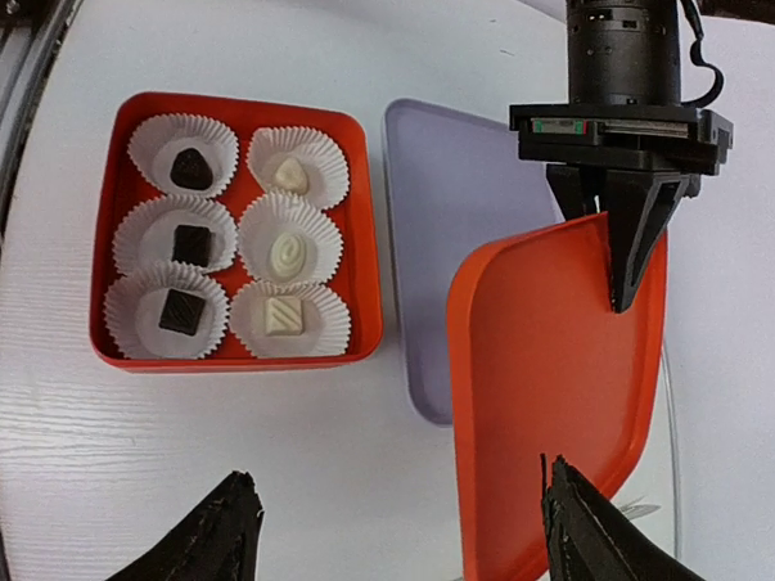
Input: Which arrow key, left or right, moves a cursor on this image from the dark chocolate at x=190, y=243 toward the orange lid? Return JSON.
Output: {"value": "right"}
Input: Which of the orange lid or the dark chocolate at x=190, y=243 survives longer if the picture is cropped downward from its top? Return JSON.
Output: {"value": "the orange lid"}
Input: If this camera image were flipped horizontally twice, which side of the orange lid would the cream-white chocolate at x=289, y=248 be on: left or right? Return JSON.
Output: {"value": "left"}
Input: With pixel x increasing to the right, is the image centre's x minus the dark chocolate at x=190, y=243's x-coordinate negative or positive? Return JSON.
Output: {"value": "positive"}
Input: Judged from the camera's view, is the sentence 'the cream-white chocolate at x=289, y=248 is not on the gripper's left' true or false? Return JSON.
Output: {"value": "false"}
